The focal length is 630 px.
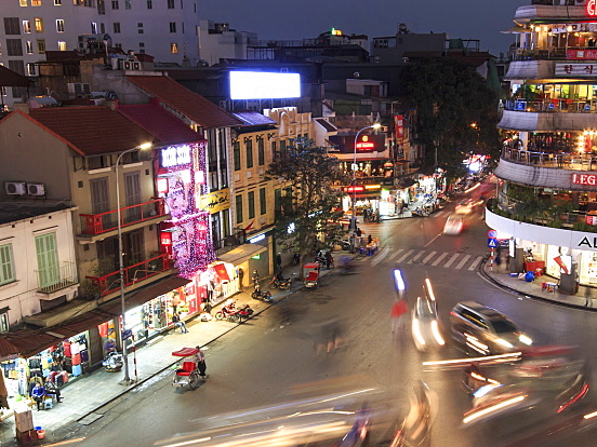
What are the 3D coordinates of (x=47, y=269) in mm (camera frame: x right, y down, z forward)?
(-9336, 1746, 24940)

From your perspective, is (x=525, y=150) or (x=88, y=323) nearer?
(x=88, y=323)

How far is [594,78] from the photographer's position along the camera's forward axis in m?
35.9

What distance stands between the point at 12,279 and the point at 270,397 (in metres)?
10.1

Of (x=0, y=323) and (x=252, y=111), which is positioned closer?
(x=0, y=323)

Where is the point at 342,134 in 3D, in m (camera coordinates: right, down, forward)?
(3.99, -7.89, 55.42)

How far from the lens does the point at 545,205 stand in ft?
118

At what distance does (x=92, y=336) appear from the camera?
1063 inches

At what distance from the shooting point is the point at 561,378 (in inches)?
921

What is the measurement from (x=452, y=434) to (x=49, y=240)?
16.4m

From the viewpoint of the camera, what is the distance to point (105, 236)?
26.7 meters

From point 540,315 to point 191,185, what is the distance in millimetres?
19276

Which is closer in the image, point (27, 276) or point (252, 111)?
point (27, 276)

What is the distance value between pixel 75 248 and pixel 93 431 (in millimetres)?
7537

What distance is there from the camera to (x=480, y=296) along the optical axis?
116 ft

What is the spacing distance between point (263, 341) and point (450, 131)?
47342mm

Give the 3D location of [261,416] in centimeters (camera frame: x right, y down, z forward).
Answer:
(-124, 674, 2204)

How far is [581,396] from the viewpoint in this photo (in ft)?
71.8

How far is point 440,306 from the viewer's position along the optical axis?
110 feet

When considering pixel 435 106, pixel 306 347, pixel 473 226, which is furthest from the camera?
pixel 435 106

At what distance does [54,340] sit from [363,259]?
25191 mm

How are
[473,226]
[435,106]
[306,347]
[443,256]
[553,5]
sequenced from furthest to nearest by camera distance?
[435,106] > [473,226] > [443,256] > [553,5] > [306,347]

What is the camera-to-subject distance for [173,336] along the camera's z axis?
30616 millimetres
